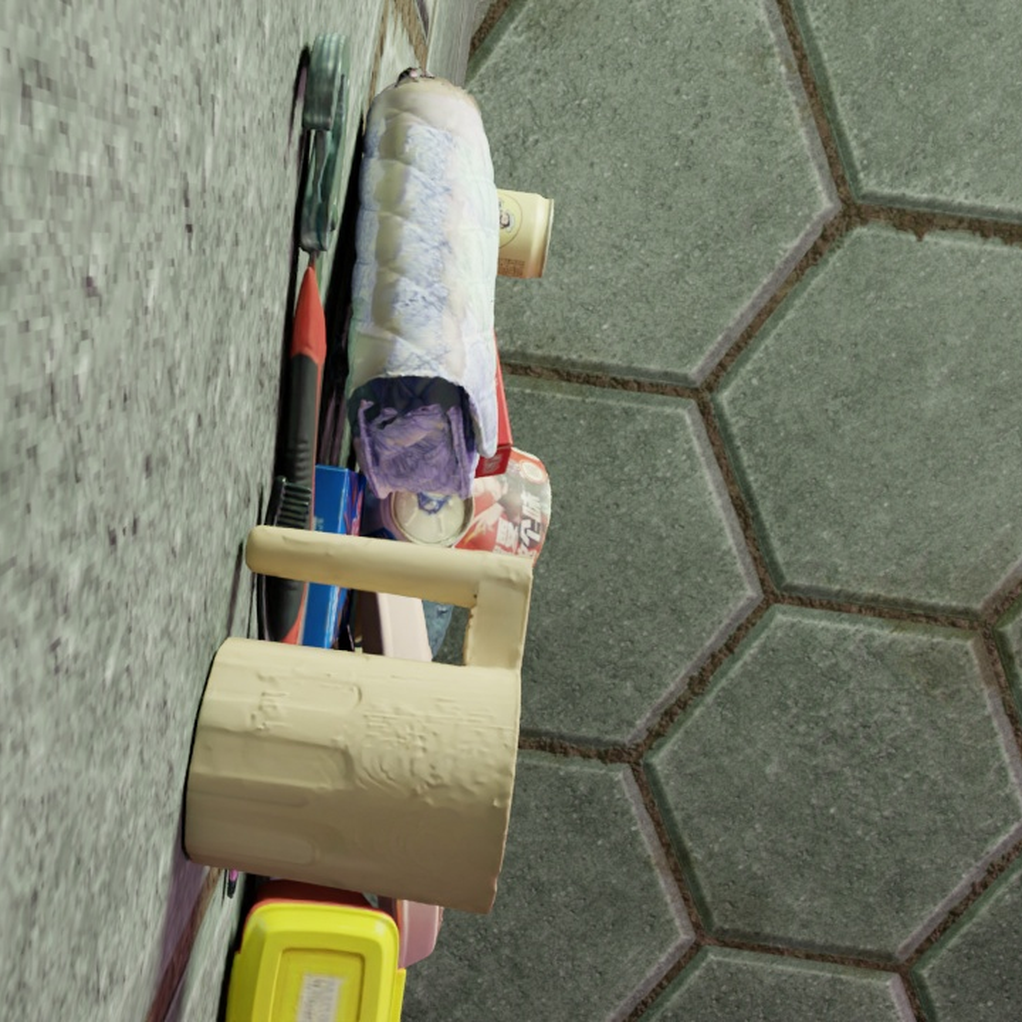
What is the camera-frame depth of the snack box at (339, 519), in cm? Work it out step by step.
Opposite edges: (340, 467), (325, 648)
True span parallel to the image plane ≈ 9.3 cm
Apparent span = √((340 − 325)² + (648 − 467)²) = 182 px
Focal length ≈ 1300 px
Depth = focal length × true span / apparent span = 1300 × 9.3 / 182 = 66.4 cm
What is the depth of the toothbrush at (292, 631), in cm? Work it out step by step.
Opposite edges: (277, 476), (234, 895)
True span parallel to the image plane ≈ 17.1 cm
Apparent span = √((277 − 234)² + (895 − 476)²) = 421 px
Depth = focal length × true span / apparent span = 1300 × 17.1 / 421 = 52.8 cm
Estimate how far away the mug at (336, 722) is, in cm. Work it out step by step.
Opposite edges: (393, 541), (334, 889)
True span parallel to the image plane ≈ 12.3 cm
Apparent span = √((393 − 334)² + (889 − 541)²) = 353 px
Depth = focal length × true span / apparent span = 1300 × 12.3 / 353 = 45.3 cm
